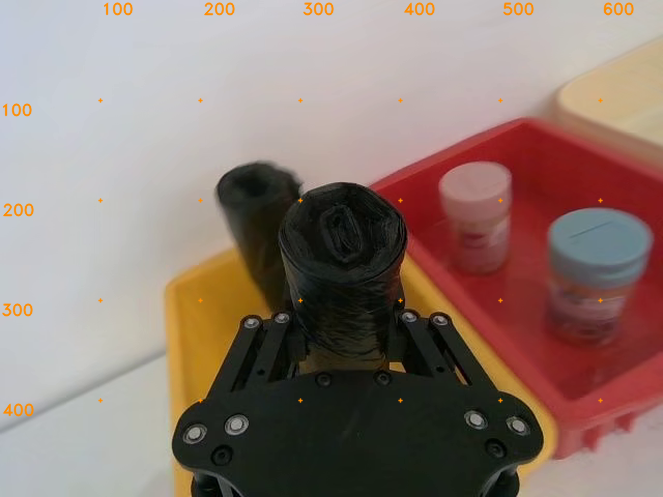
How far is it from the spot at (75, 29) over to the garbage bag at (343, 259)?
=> Approx. 21.1 centimetres
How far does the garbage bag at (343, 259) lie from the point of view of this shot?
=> Approx. 13.7 centimetres
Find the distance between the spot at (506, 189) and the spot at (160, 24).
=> Approx. 25.2 centimetres
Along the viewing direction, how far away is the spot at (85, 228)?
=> Approx. 27.1 centimetres
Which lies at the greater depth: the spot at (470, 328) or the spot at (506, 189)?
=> The spot at (506, 189)
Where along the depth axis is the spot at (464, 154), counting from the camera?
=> Approx. 36.7 centimetres
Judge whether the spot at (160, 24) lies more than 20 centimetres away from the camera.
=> Yes
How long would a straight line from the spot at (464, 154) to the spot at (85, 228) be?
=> Approx. 30.9 centimetres
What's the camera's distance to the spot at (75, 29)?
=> Approx. 22.4 centimetres
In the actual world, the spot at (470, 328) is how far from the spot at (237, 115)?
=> Approx. 20.6 centimetres
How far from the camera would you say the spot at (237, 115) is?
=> Approx. 28.2 centimetres
